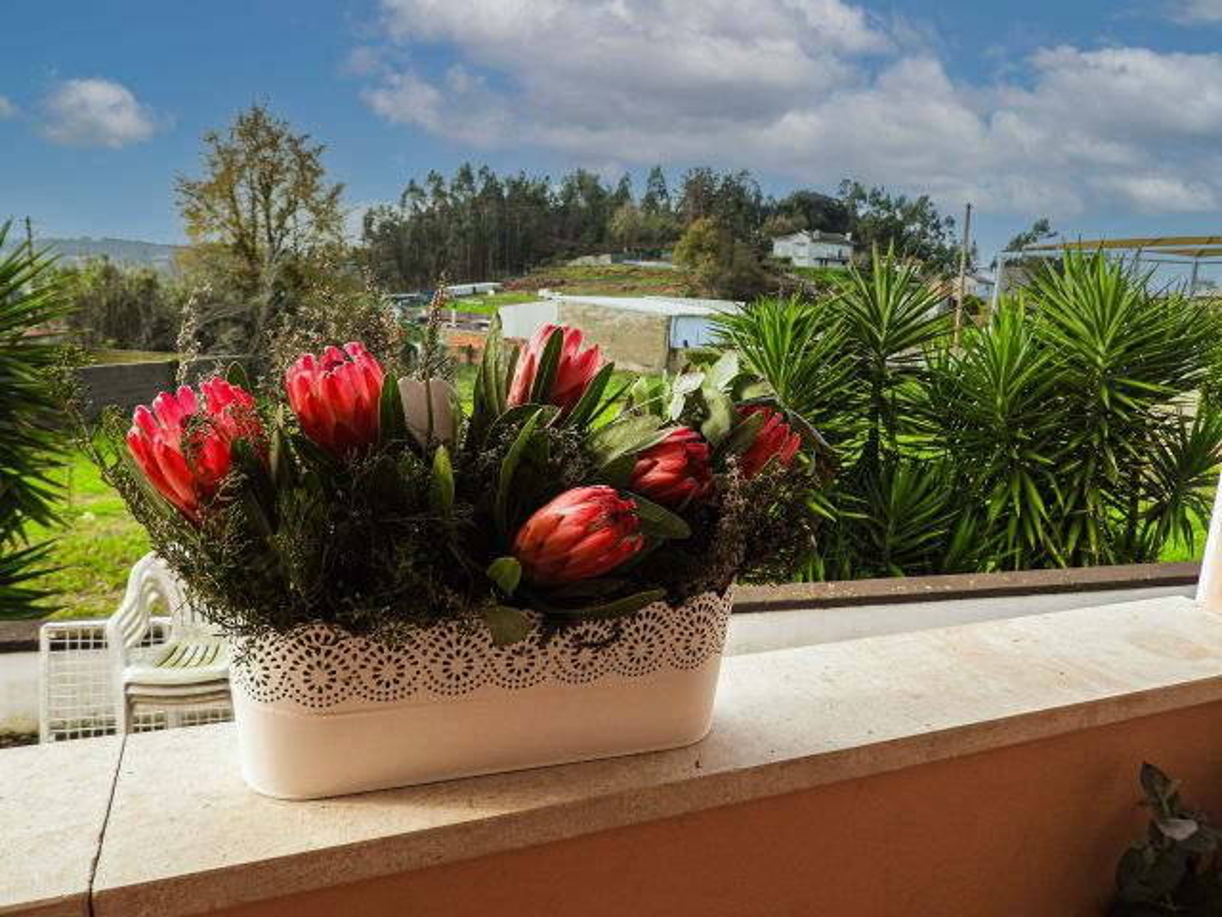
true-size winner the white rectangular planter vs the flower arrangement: The flower arrangement
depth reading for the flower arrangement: 1.14 m
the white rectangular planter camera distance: 1.18 m
